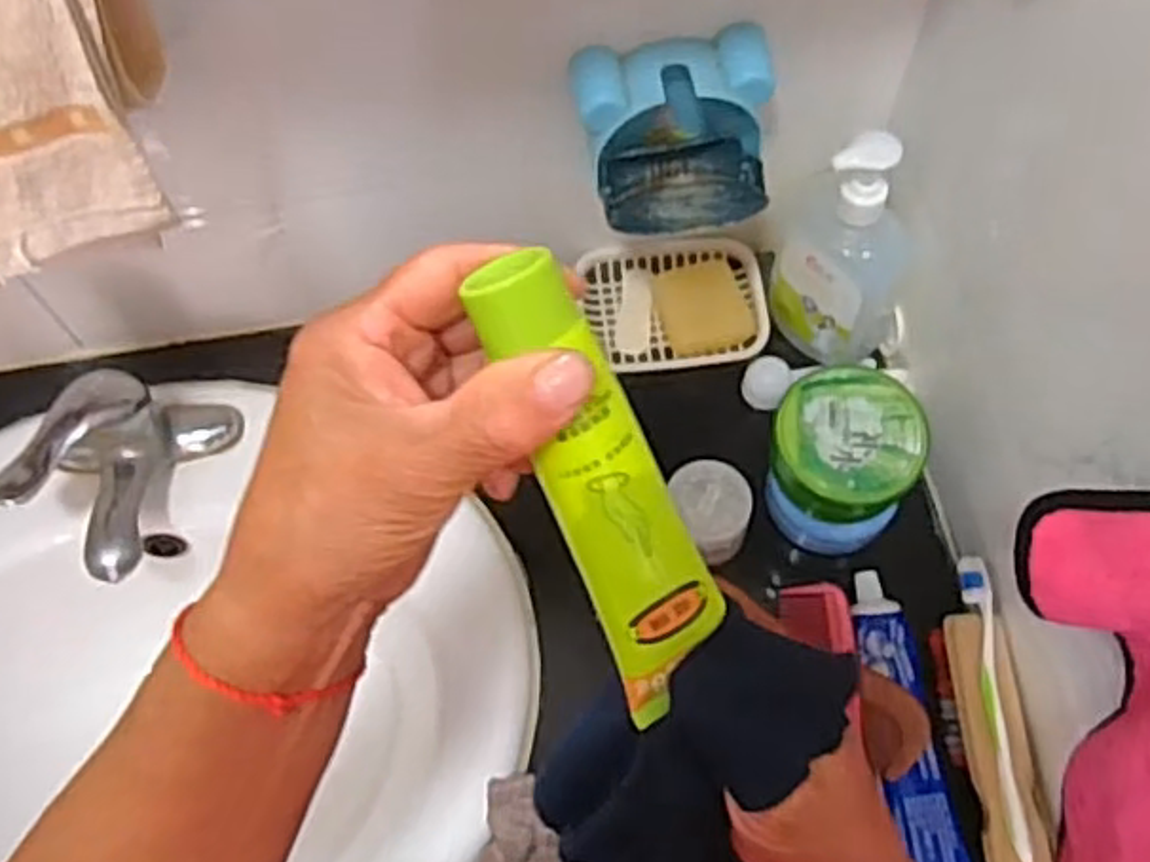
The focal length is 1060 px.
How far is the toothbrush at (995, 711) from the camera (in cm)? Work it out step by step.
Edge pixels: (970, 556), (1021, 861)
Physical size parallel to the image plane ≈ 18.9 cm
Apparent size = √((1021 - 970)² + (861 - 556)²) = 309 px
Distance from the camera = focal length · physical size / apparent size = 1060 · 18.9 / 309 = 64.8 cm
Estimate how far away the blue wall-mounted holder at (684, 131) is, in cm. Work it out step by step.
Edge pixels: (672, 39), (672, 237)
Physical size parallel to the image plane ≈ 11.9 cm
Apparent size = 237 - 39 = 198 px
Distance from the camera = focal length · physical size / apparent size = 1060 · 11.9 / 198 = 63.7 cm
